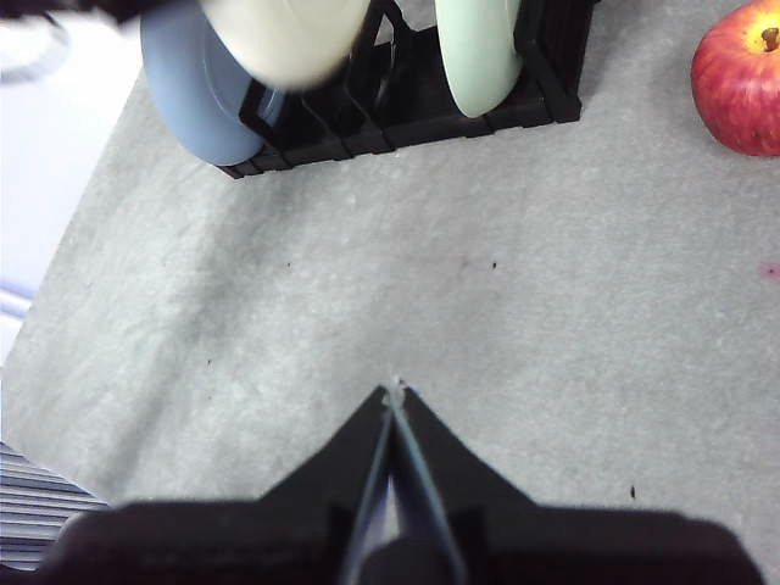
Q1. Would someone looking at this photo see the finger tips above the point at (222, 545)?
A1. Yes.

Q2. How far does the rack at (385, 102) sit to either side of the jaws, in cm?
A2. Left 1.2 cm.

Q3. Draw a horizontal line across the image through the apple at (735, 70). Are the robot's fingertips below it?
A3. Yes.

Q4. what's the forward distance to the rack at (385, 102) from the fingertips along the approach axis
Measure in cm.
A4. 40.5 cm.

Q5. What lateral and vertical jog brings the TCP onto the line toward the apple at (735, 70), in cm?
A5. Right 16.4 cm and up 7.6 cm.

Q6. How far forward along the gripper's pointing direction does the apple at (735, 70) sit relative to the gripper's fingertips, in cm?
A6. 17.3 cm.

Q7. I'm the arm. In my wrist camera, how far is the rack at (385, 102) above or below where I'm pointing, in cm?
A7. Up 5.1 cm.

